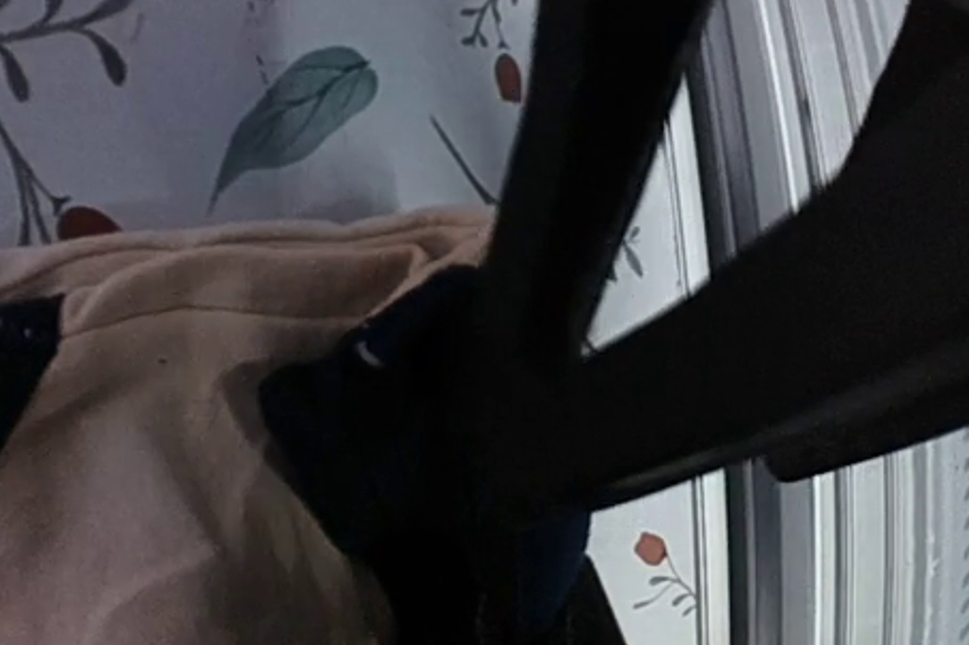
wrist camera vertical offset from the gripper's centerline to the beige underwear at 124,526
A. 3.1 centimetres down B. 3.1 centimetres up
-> B.
